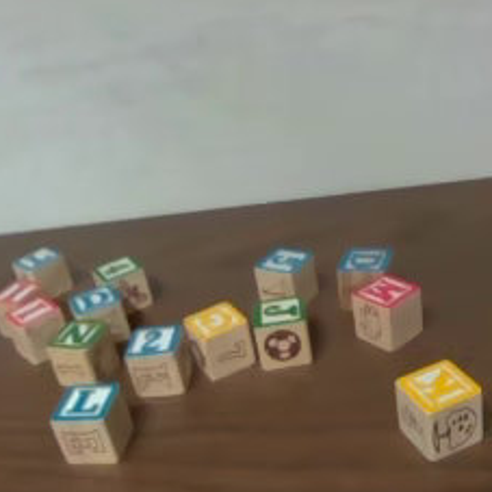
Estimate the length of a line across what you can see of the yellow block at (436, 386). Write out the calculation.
Actual size ≈ 2.8 cm
Edges: (412, 397), (464, 375)
Size in the image = sqrt((464 - 412)^2 + (397 - 375)^2) = 56 px
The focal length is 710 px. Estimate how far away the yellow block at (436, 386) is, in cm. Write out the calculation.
Depth = focal length * actual size / size in the image = 710 * 2.8 / 56 = 35.5 cm
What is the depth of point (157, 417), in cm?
39.6
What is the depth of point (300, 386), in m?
0.398
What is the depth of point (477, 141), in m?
0.582
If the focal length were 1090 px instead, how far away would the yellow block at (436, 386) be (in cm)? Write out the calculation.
Depth = focal length * actual size / size in the image = 1090 * 2.8 / 56 = 54.5 cm
